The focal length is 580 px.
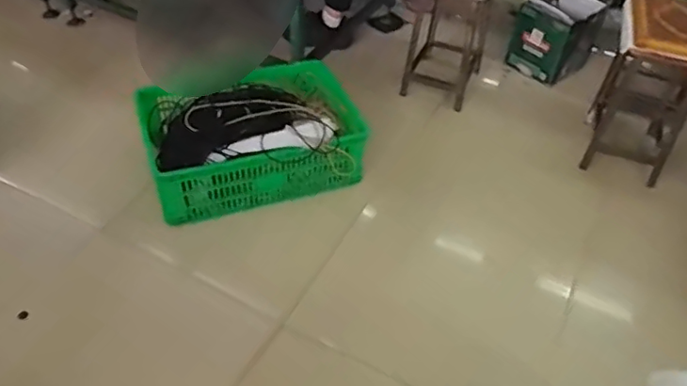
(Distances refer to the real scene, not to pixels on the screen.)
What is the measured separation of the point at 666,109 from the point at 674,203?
1.298 feet

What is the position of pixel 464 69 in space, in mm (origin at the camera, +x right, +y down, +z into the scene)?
(453, -464, 2179)

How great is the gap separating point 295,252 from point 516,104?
116.9 cm

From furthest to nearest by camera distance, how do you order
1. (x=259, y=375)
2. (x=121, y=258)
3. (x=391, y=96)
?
(x=391, y=96) > (x=121, y=258) > (x=259, y=375)

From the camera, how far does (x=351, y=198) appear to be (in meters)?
1.846

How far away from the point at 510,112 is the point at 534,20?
1.221 feet

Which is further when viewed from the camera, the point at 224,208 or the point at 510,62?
the point at 510,62

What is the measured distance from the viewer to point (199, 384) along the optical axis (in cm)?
182.3

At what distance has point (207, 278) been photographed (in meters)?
1.795

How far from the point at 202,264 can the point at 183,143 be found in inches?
14.62

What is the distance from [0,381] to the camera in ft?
5.456

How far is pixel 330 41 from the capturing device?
243.3cm

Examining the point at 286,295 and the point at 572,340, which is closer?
the point at 572,340

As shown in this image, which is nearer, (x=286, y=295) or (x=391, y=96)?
(x=286, y=295)

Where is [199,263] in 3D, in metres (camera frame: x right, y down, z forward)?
(-0.439, 0.215, 1.780)

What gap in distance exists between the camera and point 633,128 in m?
1.991

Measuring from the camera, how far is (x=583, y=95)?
2.374 metres

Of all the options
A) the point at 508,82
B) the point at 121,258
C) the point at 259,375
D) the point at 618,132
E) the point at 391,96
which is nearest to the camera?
the point at 259,375

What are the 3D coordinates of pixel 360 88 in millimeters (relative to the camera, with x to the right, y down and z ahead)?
(66, -394, 2205)

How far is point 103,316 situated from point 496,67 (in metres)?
1.868

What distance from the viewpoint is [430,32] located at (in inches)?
92.87

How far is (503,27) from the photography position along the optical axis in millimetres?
2514

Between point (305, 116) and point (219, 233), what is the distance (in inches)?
17.38
